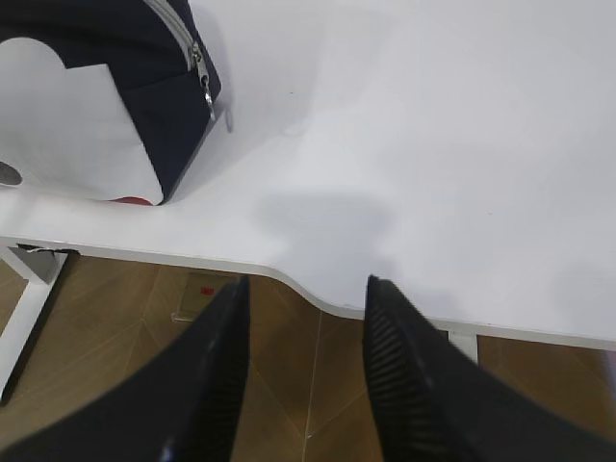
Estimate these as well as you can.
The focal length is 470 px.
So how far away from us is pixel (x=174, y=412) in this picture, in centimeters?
About 6.7 cm from the camera.

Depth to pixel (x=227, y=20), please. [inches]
Depth: 19.8 in.

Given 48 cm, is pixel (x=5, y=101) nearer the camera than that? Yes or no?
Yes.

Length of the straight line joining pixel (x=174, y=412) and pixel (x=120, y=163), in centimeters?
About 29.4 cm, straight-line.

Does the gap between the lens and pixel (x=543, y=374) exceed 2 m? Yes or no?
No.

